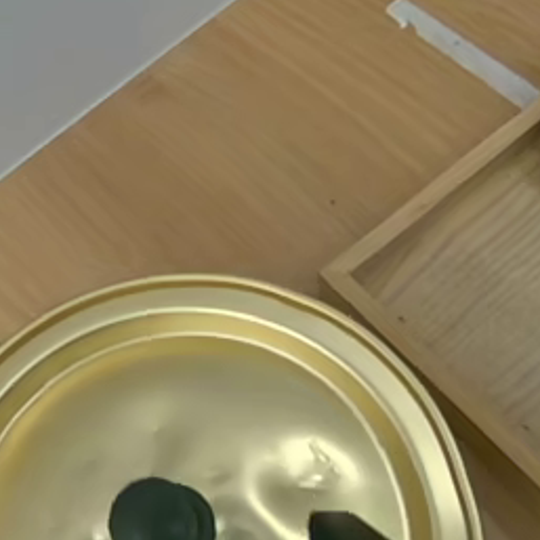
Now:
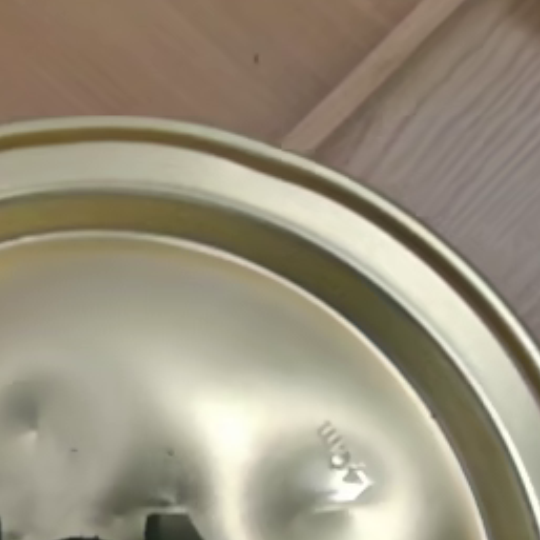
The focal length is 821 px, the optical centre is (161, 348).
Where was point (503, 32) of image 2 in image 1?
[520, 189]
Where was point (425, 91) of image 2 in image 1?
[456, 228]
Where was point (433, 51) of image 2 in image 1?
[464, 200]
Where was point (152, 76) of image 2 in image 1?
[254, 209]
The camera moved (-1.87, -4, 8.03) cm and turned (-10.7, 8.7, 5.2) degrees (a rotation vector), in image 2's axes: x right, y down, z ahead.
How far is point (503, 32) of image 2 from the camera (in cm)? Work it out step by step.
Same point in image 1: (520, 189)
Lens distortion: small
Without the rotation = (520, 189) rotated by (10.7, -8.7, -5.2) degrees = (373, 8)
Disparity in x = 373 - 503 = -130 px
Pixels from centre = 373 - 161 = 212 px
Depth = (focal length * move right - pixels from centre * move ahead) / disparity = (821 * (-1.87) - 212 * 8.03) / (-130) = (-1535.27 - 1702.36) / (-130) = -3237.63 / (-130) = 24.9 cm
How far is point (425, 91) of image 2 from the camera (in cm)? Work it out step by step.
Same point in image 1: (456, 228)
Lens distortion: small
Without the rotation = (456, 228) rotated by (10.7, -8.7, -5.2) degrees = (313, 52)
Disparity in x = 313 - 425 = -112 px
Pixels from centre = 313 - 161 = 152 px
Depth = (focal length * move right - pixels from centre * move ahead) / disparity = (821 * (-1.87) - 152 * 8.03) / (-112) = (-1535.27 - 1220.56) / (-112) = -2755.83 / (-112) = 24.6 cm
